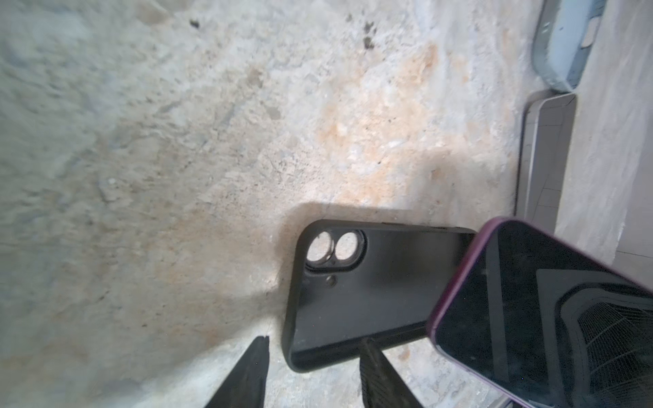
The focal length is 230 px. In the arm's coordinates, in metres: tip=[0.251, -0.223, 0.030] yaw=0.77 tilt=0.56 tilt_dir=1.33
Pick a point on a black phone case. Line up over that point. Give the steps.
Black phone case: pixel (371, 282)
Spot straight below the gripper: (293, 321)
Error right in the image ≈ 0.048 m
Error up in the image ≈ 0.009 m
Image right, in the arm's axes = (cos(yaw), sin(yaw)) = (cos(0.77), sin(0.77)) = (0.718, 0.696)
Image up, in the arm's axes = (-sin(yaw), cos(yaw)) = (-0.696, 0.718)
Move = error right × image right + error up × image up = 0.048 × (0.718, 0.696) + 0.009 × (-0.696, 0.718) = (0.028, 0.040) m
Target = tip + move = (0.251, -0.223) + (0.028, 0.040) = (0.279, -0.183) m
Distance to move = √(0.028² + 0.040²) = 0.049 m
Lined up already (within 0.02 m)? 0.049 ≥ 0.02, so no
